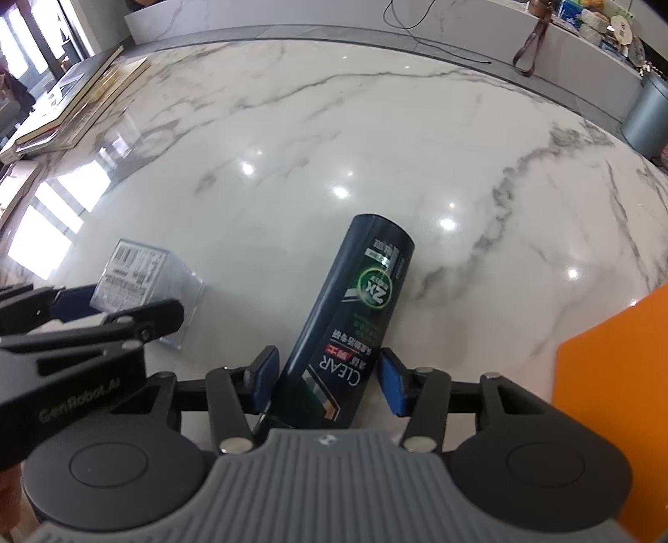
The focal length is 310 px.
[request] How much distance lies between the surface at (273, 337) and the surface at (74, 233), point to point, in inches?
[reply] Estimated: 9.4 in.
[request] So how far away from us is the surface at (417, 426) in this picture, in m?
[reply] Roughly 0.063 m.
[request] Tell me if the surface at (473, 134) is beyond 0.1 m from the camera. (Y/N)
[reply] Y
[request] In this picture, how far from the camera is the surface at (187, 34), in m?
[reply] Approximately 1.423 m.
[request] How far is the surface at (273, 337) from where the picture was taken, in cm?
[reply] Close to 18.1 cm.
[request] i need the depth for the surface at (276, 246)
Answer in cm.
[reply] Estimated at 20.6 cm.
